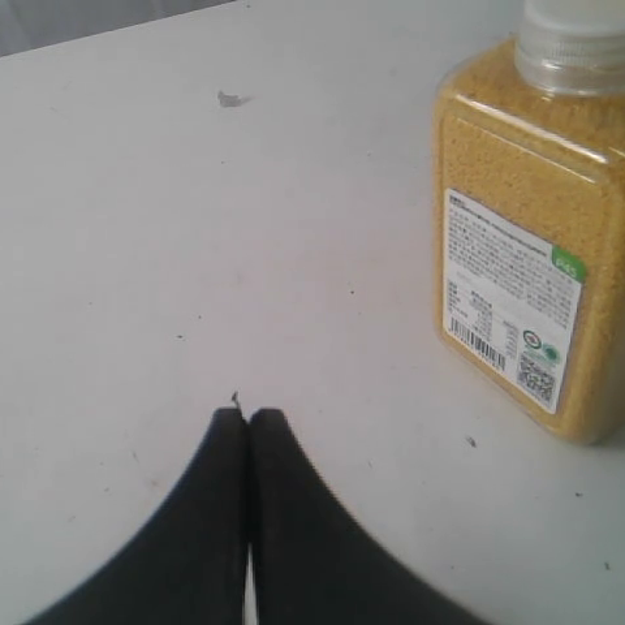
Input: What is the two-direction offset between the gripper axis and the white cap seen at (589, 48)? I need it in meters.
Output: right by 0.085 m, up by 0.070 m
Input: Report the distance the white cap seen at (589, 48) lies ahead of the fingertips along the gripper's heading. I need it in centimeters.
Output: 7.1 cm
